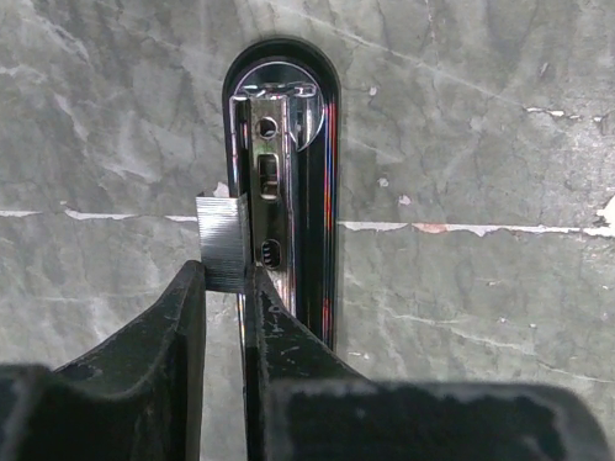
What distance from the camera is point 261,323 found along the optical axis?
3.90 inches

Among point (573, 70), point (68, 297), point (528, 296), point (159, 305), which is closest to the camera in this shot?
point (159, 305)

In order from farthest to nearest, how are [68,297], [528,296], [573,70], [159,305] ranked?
[68,297], [528,296], [573,70], [159,305]

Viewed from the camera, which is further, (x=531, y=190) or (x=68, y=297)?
(x=68, y=297)

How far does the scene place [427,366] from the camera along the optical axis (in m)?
0.193

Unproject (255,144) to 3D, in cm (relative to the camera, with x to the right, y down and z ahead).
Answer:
(-1.6, -2.6, 15.9)

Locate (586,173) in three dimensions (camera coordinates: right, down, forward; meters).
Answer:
(0.082, -0.017, 0.166)

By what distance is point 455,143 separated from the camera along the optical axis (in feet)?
0.551

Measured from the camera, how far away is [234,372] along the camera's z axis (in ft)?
0.249

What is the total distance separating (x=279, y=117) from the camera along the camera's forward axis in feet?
0.519

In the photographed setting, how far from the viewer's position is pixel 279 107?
0.157m

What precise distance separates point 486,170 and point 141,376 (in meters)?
0.130

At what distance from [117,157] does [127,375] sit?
0.417 ft

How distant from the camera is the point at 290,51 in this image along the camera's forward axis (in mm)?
158

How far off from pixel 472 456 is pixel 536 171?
0.151 metres

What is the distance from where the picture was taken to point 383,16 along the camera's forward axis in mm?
158

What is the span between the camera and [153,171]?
0.183 metres

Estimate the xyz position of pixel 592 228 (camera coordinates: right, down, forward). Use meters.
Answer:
(0.086, -0.001, 0.171)

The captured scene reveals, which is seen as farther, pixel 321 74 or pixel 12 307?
pixel 12 307

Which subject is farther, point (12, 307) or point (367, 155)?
point (12, 307)

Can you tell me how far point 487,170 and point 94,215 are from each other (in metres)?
0.137

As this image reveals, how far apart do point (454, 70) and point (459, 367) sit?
10.0 cm

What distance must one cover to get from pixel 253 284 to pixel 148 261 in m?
0.083
